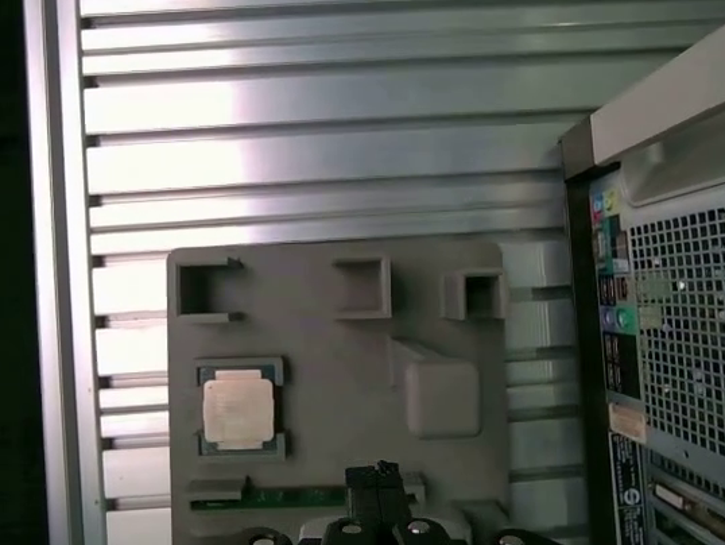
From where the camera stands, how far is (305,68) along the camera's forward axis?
1.175ft

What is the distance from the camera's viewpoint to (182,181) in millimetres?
350

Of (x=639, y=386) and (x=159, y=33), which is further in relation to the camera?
(x=159, y=33)

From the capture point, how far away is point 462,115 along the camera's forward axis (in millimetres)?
363

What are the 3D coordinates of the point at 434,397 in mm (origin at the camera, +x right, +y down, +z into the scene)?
(28, 48, 207)

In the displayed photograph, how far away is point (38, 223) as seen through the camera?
1.118 ft

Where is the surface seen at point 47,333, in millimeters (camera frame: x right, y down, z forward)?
(-205, 40, 338)

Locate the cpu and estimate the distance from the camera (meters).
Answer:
[240, 408], 0.324 meters

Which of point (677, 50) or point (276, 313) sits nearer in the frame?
point (276, 313)

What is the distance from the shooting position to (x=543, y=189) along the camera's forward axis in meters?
0.364

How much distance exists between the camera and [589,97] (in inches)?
14.46

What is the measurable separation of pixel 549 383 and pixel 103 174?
0.327 meters

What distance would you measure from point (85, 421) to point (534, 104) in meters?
0.364

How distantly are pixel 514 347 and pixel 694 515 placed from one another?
0.431 ft

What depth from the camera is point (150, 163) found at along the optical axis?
34.9 centimetres

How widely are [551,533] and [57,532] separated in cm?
32.4

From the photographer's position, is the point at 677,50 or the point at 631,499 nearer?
the point at 631,499

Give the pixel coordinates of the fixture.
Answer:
(344, 277)

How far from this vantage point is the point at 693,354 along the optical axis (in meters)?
0.259
